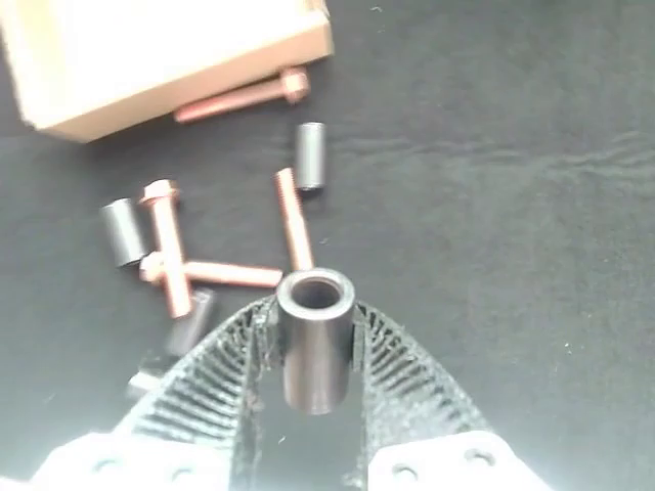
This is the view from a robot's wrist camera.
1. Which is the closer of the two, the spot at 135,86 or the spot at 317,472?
The spot at 135,86.
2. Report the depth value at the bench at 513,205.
25.8 cm.
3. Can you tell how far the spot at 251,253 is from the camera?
27.2 cm.
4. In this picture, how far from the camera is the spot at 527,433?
25.6 cm.
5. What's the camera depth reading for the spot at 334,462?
26.6 cm.
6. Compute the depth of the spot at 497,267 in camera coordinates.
25.9 cm.
